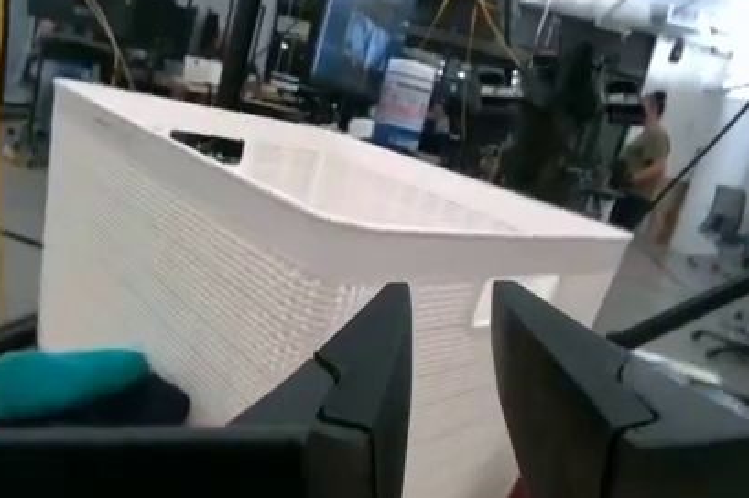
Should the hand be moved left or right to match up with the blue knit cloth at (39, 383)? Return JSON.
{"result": "left"}
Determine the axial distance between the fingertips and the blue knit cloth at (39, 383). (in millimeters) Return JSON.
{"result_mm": 102}
